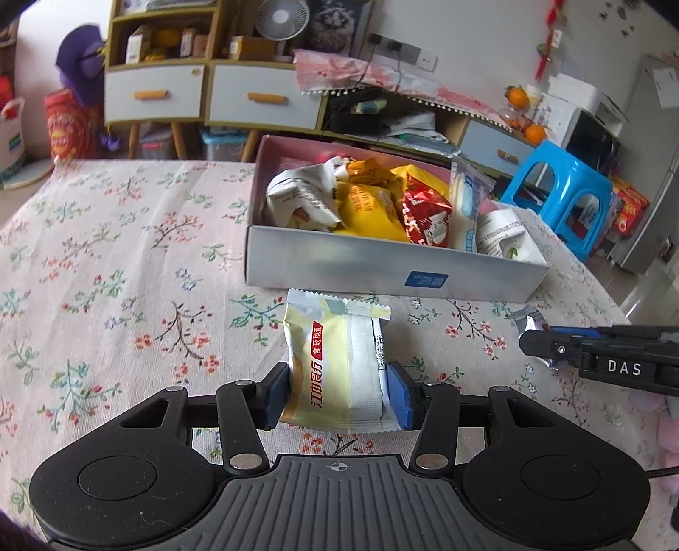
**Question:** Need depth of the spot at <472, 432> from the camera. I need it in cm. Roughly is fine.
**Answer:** 15 cm.

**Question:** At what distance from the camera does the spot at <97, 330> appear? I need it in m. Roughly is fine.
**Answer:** 0.15 m.

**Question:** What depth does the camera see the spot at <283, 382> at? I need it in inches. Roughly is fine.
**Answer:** 5 in.

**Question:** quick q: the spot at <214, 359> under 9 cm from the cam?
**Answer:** Nope.

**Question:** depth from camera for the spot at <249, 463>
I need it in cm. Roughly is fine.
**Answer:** 6 cm.

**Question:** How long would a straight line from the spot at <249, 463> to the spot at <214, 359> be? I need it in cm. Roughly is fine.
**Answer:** 11 cm.

